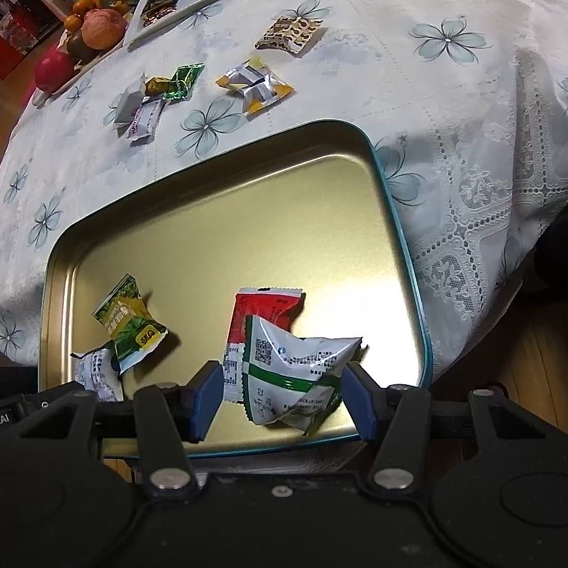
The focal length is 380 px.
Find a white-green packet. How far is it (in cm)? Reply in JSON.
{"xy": [291, 375], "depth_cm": 19.3}
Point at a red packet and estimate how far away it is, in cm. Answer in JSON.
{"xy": [276, 304], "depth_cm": 24.2}
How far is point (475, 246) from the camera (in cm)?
22.9
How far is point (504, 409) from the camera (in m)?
0.076
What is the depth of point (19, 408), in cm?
15.2
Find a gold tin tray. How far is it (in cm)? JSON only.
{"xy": [294, 207], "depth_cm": 27.7}
